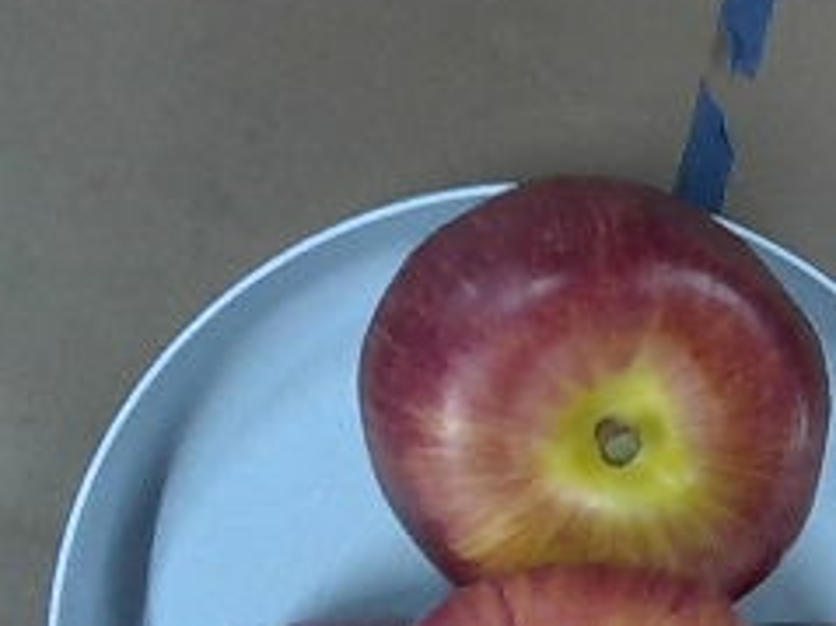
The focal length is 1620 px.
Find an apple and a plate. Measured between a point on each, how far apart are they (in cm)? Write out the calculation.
Apple: pixel (596, 382), depth ≈ 24.7 cm
Plate: pixel (229, 515), depth ≈ 31.2 cm
Offset across the image ≈ 7.4 cm
Depth offset = 31.2 - 24.7 = 6.5 cm
Distance = sqrt(offset across the image^2 + depth offset^2) = sqrt(7.4^2 + 6.5^2) = 9.8 cm
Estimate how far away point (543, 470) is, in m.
0.25
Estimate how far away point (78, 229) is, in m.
0.31
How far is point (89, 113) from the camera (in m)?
0.31
